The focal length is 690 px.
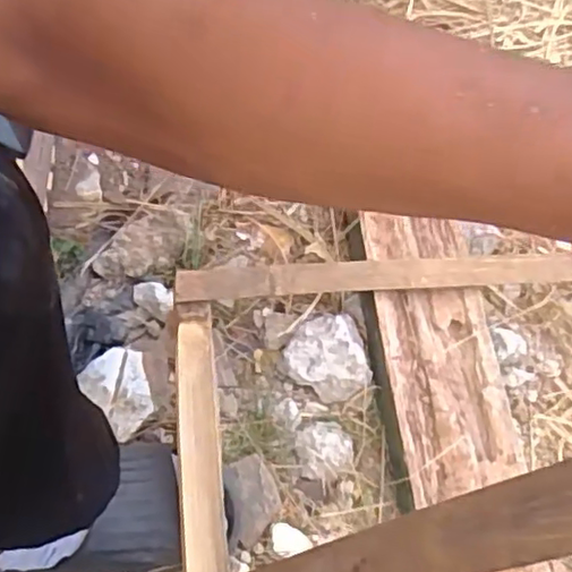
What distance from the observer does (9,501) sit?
17.31 inches

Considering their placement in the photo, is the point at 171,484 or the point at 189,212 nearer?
the point at 171,484

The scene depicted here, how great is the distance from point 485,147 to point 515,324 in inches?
23.60

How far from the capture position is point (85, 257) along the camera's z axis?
0.736 m

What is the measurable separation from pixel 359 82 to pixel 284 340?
0.512 meters

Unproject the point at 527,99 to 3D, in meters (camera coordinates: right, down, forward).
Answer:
(0.065, -0.050, 0.183)

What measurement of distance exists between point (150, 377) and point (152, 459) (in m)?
0.084

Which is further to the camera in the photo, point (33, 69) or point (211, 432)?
point (211, 432)

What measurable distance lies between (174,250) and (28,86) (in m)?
0.505

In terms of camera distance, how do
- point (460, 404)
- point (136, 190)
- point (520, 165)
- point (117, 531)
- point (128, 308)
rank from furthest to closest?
point (136, 190) → point (128, 308) → point (460, 404) → point (117, 531) → point (520, 165)

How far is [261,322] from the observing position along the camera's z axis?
72.6 centimetres

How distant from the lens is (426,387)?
2.131 ft

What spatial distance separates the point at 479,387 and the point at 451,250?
15.0 centimetres

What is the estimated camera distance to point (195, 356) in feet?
2.049

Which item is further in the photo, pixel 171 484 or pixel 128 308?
pixel 128 308

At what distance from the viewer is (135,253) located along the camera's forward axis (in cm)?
72.3

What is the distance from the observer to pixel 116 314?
0.697 m

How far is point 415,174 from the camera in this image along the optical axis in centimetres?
20.4

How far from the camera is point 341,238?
0.789 m

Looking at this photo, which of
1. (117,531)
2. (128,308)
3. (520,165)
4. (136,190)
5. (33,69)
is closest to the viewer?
(520,165)

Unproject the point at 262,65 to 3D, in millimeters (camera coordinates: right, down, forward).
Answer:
(-7, -67, 208)

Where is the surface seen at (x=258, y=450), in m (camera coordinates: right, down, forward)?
(-0.025, 0.153, 0.641)

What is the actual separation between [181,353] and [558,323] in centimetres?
40.6
